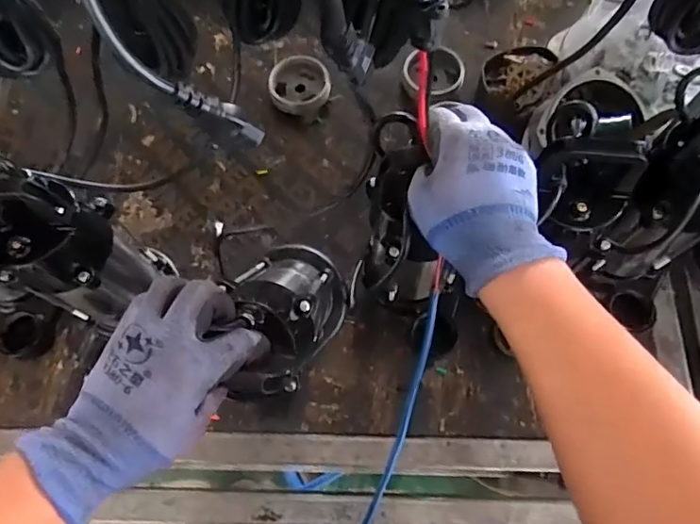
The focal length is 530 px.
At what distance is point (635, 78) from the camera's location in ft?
2.200

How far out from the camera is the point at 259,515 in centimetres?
59.7

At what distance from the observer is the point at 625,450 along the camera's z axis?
29.5 centimetres

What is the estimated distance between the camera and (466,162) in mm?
362

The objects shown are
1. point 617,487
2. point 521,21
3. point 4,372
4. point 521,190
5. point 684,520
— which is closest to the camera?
point 684,520

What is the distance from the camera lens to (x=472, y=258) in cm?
36.0

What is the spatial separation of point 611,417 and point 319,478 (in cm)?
108.9

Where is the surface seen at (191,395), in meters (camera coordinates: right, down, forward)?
(-0.101, 0.086, 0.340)

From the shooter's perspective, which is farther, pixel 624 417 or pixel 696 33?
pixel 696 33

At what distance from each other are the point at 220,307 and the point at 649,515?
28.3 centimetres

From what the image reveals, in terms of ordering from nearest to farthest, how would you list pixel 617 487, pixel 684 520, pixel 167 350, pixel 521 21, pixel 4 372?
pixel 684 520 → pixel 617 487 → pixel 167 350 → pixel 4 372 → pixel 521 21

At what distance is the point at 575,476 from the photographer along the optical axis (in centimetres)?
31.5

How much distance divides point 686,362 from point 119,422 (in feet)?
2.130

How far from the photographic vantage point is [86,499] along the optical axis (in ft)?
1.044

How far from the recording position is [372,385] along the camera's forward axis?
656 mm

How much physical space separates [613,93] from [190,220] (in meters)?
0.565

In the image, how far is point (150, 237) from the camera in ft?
2.452

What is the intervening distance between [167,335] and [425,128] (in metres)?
0.229

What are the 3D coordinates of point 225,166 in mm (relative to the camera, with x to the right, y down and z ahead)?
(-179, -138, 765)

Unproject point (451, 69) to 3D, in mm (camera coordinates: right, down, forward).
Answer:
(157, -299, 823)

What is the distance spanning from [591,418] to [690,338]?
0.458 m

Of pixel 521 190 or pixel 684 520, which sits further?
pixel 521 190

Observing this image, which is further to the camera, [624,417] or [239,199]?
[239,199]
